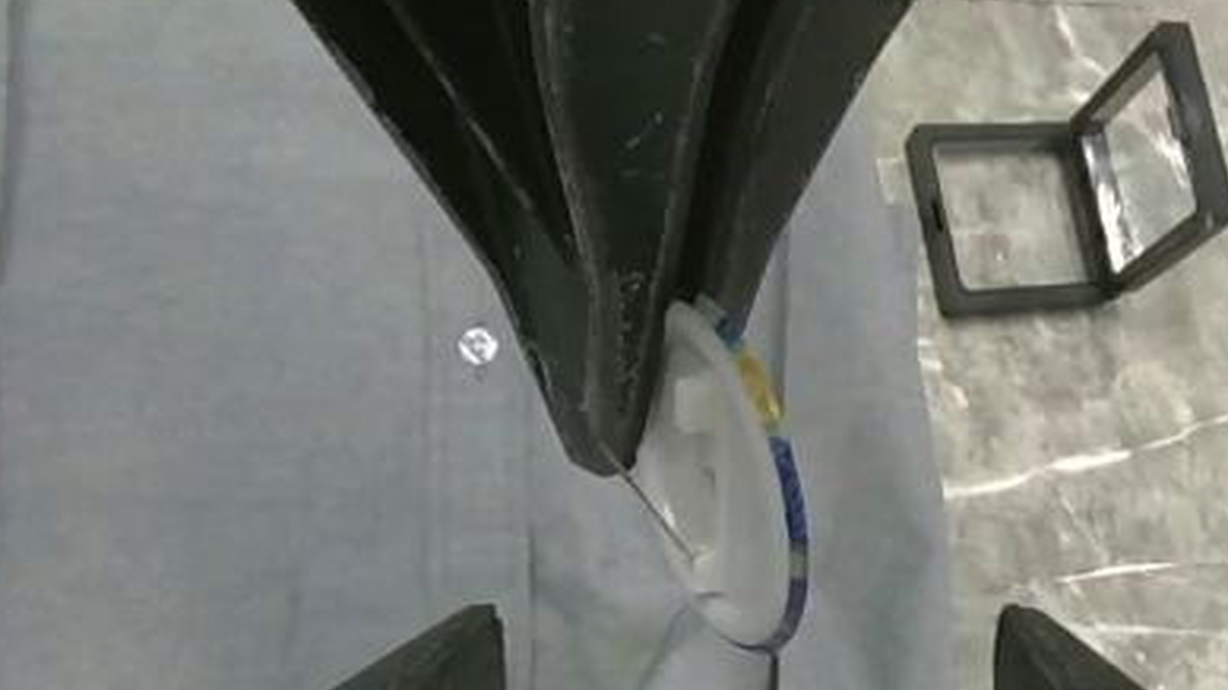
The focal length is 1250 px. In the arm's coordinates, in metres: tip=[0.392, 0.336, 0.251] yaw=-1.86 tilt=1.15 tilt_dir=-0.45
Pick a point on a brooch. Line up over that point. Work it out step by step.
Brooch: at (761, 523)
Where the gripper would land: (745, 635)
Error right in the picture ≈ -0.004 m
Error up in the picture ≈ 0.009 m
Picture right, in the arm's axes = (cos(yaw), sin(yaw)) = (cos(-1.86), sin(-1.86)) = (-0.285, -0.958)
Picture up, in the arm's axes = (-sin(yaw), cos(yaw)) = (0.958, -0.285)
Move = error right × picture right + error up × picture up = -0.004 × (-0.285, -0.958) + 0.009 × (0.958, -0.285) = (0.010, 0.001) m
Target = tip + move = (0.392, 0.336) + (0.010, 0.001) = (0.402, 0.337) m
Length of the move = √(0.010² + 0.001²) = 0.010 m
Lined up before moving (within 0.02 m)? 0.010 < 0.02, so yes
